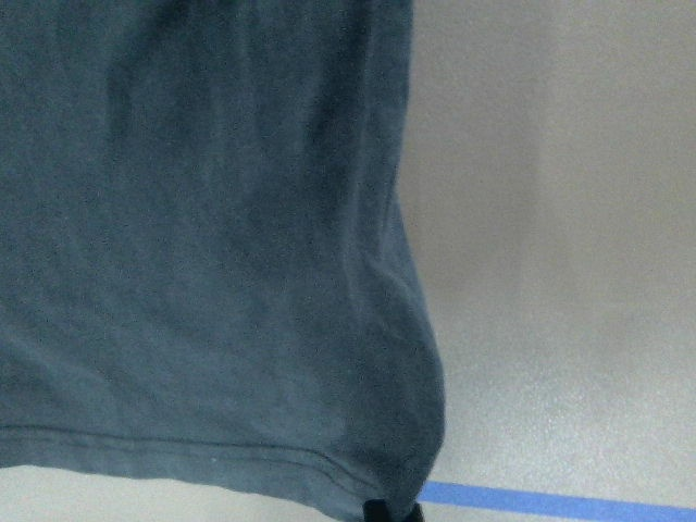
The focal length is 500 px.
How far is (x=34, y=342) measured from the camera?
199mm

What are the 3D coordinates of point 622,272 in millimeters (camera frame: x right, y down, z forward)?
(80, 4, 147)

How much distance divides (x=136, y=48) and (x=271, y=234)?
0.069 meters

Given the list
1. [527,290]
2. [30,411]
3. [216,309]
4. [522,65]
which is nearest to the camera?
[522,65]

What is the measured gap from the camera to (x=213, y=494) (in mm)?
211

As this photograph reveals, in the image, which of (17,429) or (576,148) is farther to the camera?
(17,429)

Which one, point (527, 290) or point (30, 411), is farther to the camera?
point (30, 411)

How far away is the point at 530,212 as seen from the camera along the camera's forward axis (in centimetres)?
14.6

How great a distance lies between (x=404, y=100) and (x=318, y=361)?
8.9cm

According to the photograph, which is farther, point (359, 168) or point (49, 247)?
point (49, 247)

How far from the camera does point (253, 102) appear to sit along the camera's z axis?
0.494 ft

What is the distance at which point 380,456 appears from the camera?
6.63 inches

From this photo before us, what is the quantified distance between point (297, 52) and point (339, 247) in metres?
0.058

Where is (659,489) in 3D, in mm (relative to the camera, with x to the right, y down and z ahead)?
(106, 79, 170)

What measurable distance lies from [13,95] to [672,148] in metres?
0.200

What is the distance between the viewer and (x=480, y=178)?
0.477 ft

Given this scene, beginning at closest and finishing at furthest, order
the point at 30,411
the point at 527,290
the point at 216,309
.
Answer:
the point at 527,290, the point at 216,309, the point at 30,411

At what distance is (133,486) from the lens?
0.219 m

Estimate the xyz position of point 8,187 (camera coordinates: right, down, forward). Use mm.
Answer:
(-120, -25, 176)

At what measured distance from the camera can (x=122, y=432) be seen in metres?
0.206

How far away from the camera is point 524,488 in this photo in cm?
18.0

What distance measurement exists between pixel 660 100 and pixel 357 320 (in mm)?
104
